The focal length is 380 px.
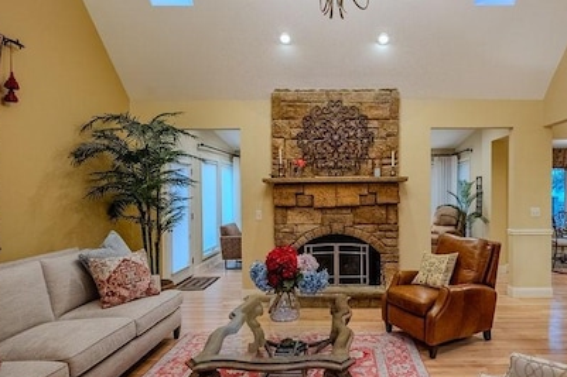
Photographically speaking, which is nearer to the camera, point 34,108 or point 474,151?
point 34,108

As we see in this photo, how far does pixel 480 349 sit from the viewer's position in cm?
316

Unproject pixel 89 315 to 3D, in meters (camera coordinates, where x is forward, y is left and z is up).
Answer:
(3.21, 1.46, -0.99)

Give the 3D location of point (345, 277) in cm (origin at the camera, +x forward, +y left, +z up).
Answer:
(518, -89, -123)

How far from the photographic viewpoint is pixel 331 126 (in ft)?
16.7

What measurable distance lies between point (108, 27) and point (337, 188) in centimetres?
330

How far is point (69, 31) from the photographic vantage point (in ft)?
14.6

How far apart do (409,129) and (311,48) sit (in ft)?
5.34

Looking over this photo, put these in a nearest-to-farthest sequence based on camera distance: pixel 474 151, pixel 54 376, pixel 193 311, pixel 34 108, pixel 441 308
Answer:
pixel 54 376 → pixel 441 308 → pixel 34 108 → pixel 193 311 → pixel 474 151

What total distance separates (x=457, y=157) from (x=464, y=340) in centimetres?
552

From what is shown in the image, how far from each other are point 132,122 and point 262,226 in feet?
6.53

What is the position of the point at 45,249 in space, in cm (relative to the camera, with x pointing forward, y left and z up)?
(402, 220, -59)

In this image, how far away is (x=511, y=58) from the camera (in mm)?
4380

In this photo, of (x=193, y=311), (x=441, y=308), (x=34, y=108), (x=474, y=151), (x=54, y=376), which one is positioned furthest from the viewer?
(x=474, y=151)

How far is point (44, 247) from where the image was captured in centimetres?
400

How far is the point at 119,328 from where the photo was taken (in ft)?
9.66

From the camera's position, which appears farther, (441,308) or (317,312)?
(317,312)

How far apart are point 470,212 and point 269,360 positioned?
6.00 meters

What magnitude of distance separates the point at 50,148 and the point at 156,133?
958mm

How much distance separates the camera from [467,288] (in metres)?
3.16

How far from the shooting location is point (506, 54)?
435 cm

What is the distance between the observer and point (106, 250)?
12.1 ft

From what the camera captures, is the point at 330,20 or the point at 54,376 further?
the point at 330,20
